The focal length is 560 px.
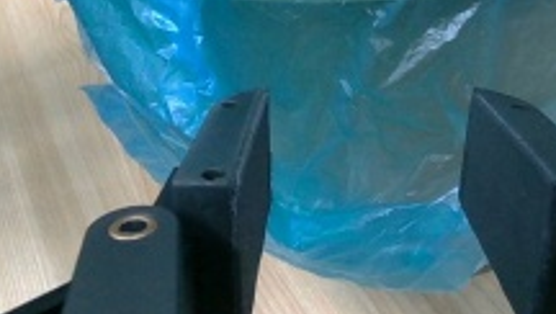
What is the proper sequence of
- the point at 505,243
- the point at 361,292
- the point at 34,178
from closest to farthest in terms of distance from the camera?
the point at 505,243 < the point at 361,292 < the point at 34,178

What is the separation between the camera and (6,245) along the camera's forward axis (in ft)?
1.08

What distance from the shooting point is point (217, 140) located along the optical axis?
0.08 m

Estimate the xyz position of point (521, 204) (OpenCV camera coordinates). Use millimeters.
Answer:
(36, 7, 81)

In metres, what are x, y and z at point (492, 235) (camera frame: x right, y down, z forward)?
(0.036, 0.013, 0.092)

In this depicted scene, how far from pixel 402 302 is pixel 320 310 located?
0.04m

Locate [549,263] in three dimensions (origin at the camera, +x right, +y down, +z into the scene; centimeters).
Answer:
(3.7, 1.4, 7.5)

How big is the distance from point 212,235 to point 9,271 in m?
0.28

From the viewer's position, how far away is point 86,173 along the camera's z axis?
1.142 ft

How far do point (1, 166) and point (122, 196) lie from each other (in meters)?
0.10

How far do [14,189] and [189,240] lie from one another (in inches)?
12.45

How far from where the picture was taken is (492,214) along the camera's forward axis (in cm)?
9.2

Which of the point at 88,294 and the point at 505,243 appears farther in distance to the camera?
the point at 505,243

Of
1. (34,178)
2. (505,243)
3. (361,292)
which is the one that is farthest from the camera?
(34,178)

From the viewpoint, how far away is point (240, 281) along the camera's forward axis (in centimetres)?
7.9

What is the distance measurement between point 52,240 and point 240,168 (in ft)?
0.91

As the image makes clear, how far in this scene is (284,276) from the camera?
0.912 feet

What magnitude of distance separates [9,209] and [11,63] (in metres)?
0.14

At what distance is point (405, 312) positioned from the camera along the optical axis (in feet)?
0.84

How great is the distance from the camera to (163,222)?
7.1cm

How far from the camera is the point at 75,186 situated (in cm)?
34.3
